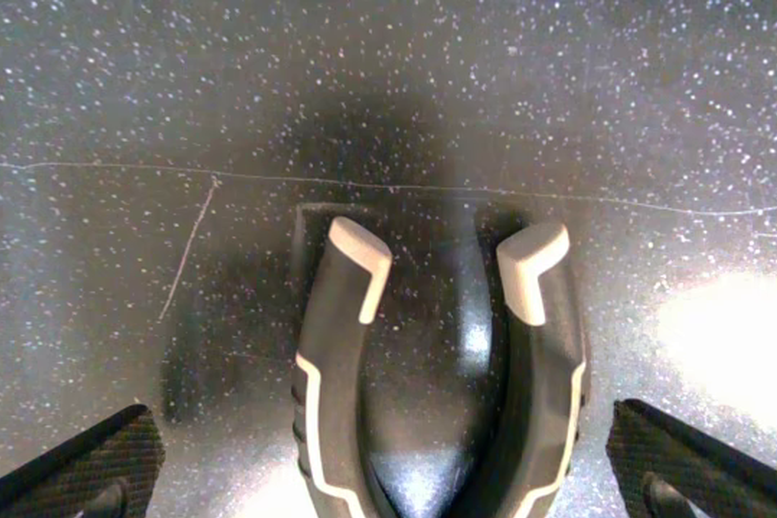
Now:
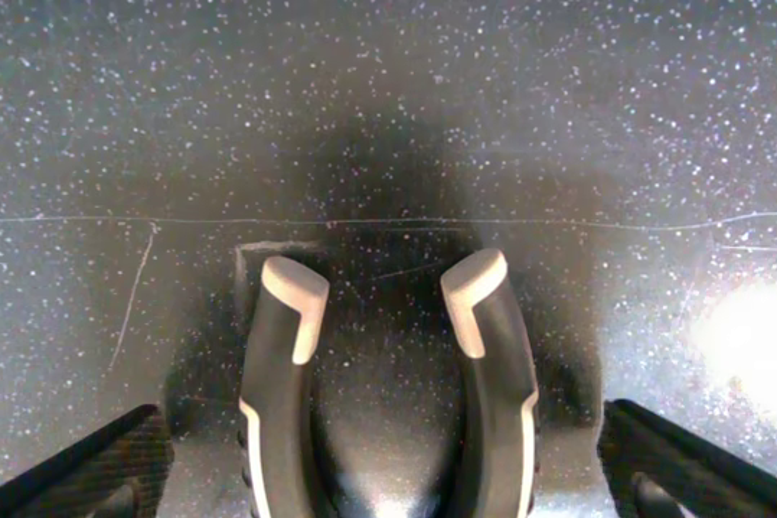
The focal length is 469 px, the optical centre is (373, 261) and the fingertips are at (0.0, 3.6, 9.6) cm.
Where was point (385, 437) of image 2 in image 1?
[426, 401]
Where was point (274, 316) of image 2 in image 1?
[343, 275]
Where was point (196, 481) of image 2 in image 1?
[236, 436]
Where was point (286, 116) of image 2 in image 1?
[358, 76]
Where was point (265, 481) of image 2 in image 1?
[321, 435]
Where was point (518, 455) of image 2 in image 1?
[564, 422]
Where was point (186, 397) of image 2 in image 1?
[234, 353]
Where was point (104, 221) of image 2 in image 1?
[164, 171]
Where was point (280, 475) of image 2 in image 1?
[335, 431]
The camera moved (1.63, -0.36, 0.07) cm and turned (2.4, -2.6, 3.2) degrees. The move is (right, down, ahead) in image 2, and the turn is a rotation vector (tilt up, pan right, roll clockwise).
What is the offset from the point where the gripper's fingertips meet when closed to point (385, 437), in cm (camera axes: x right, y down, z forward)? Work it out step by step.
In image 1: (426, 401)
Lens distortion: small
Corrected for the turn = (426, 401) rotated by (-2.4, 2.6, -3.2) degrees = (457, 420)
Shift in x = 457 - 385 = 72 px
Pixels from centre = 457 - 373 = 84 px
Depth = (focal length · move right - pixels from centre · move ahead) / shift = (469 · 1.63 - 84 · 0.07) / 72 = (764.47 - 5.88) / 72 = 758.59 / 72 = 10.5 cm
Right of the camera = (x - centre x) · depth / focal length = (385 - 373) · 10.5 / 469 = 0.3 cm
Down from the camera = (y - centre y) · depth / focal length = (437 - 261) · 10.5 / 469 = 3.9 cm
From the fingertips = (right, down, depth) - fingertips = (0.3, 3.9, 10.5) - (0.0, 3.6, 9.6) = (0.3, 0.3, 0.9) cm
Between the fingers? maybe
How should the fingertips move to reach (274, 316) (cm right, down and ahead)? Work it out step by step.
In image 1: (343, 275)
Lens distortion: small
Corrected for the turn = (343, 275) rotated by (-2.4, 2.6, -3.2) degrees = (366, 296)
Shift in x = 366 - 274 = 92 px
Pixels from centre = 366 - 373 = -7 px
Depth = (focal length · move right - pixels from centre · move ahead) / shift = (469 · 1.63 - (-7) · 0.07) / 92 = (764.47 - (-0.49)) / 92 = 764.96 / 92 = 8.3 cm
Right of the camera = (x - centre x) · depth / focal length = (274 - 373) · 8.3 / 469 = -1.8 cm
Down from the camera = (y - centre y) · depth / focal length = (316 - 261) · 8.3 / 469 = 1.0 cm
From the fingertips = (right, down, depth) - fingertips = (-1.8, 1.0, 8.3) - (0.0, 3.6, 9.6) = (-1.8, -2.6, -1.3) cm
Between the fingers? no
